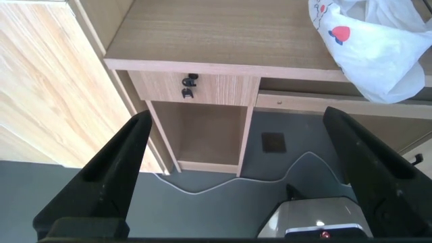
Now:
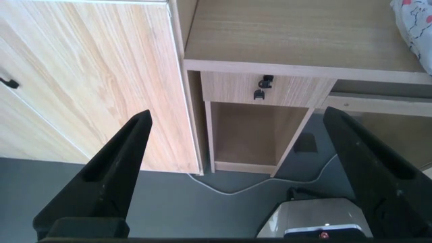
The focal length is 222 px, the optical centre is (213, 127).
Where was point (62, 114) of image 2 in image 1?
[8, 114]
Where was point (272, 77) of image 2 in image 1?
[196, 75]
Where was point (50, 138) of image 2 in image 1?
[8, 138]
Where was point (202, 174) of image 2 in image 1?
[167, 174]
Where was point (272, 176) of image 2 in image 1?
[238, 176]
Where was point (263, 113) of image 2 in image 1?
[229, 112]
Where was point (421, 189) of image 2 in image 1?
on the gripper
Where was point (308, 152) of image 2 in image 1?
[276, 151]
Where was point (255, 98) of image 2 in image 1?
[184, 96]
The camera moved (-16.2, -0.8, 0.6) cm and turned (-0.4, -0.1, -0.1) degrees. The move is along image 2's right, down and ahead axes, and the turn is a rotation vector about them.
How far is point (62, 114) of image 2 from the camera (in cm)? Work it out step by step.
Same point in image 1: (8, 114)
Lens distortion: small
Without the rotation = (8, 114) rotated by (0.4, 0.1, 0.1) degrees = (9, 112)
Parallax in x = 9 - 62 = -53 px
Pixels from centre = 9 - 213 = -204 px
Depth = (focal length · move right - pixels from centre · move ahead) / parallax = (222 · (-16.2) - (-204) · 0.6) / (-53) = (-3596.4 - (-122.4)) / (-53) = -3474 / (-53) = 65.5 cm
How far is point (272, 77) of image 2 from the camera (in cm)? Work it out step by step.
Same point in image 1: (196, 75)
Lens distortion: small
Without the rotation = (196, 75) rotated by (0.4, 0.1, 0.1) degrees = (196, 73)
Parallax in x = 196 - 272 = -76 px
Pixels from centre = 196 - 213 = -17 px
Depth = (focal length · move right - pixels from centre · move ahead) / parallax = (222 · (-16.2) - (-17) · 0.6) / (-76) = (-3596.4 - (-10.2)) / (-76) = -3586.2 / (-76) = 47.2 cm
